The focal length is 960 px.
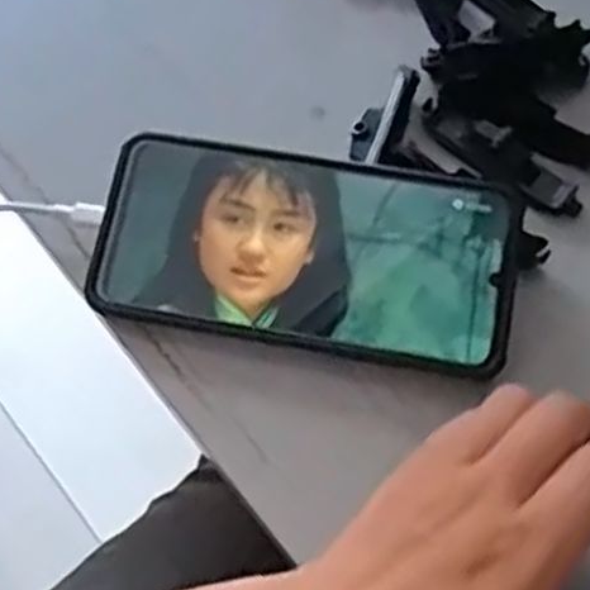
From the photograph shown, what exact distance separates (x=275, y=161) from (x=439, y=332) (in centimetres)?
9.8

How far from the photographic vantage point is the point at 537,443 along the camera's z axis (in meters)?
0.305

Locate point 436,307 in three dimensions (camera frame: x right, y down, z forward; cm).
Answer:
(5.6, 0.5, 38.0)

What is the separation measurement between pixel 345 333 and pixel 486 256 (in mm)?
65

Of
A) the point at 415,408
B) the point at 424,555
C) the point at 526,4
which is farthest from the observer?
the point at 526,4

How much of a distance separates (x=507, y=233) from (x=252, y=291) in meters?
0.105

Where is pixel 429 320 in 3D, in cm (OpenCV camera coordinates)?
(5.3, 1.0, 37.8)

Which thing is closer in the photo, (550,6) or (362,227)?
(362,227)

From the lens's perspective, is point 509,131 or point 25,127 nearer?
point 509,131

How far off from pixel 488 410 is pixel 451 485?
0.031 metres

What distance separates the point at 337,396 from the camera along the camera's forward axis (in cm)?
38.7

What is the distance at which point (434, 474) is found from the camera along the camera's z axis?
32.0 cm

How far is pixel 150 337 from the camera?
1.286 feet

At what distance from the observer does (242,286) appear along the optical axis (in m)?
0.388

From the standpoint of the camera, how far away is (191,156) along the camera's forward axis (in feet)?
1.316

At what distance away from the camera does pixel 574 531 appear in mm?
287

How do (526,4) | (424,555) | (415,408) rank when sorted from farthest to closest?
(526,4), (415,408), (424,555)

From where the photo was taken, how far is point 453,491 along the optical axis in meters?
0.310

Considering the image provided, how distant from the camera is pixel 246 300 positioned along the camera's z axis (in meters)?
0.387

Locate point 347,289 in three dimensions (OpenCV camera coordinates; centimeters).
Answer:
(2.1, -0.2, 38.4)

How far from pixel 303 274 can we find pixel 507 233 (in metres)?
0.084

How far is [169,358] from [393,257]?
0.325ft
